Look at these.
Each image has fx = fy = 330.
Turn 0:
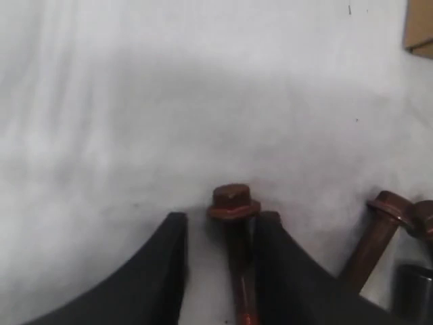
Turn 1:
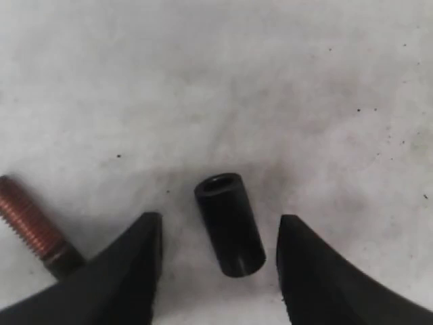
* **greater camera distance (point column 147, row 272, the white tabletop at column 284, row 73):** the white tabletop at column 284, row 73
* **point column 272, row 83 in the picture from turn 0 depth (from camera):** 13.9 centimeters
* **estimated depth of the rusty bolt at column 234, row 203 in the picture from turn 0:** 12.1 centimeters
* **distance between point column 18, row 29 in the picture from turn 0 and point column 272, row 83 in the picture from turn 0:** 9.5 centimeters
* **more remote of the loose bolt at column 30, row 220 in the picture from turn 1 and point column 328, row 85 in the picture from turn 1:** point column 328, row 85 in the picture from turn 1
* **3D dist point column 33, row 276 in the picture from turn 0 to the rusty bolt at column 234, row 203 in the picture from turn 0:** 7.4 centimeters
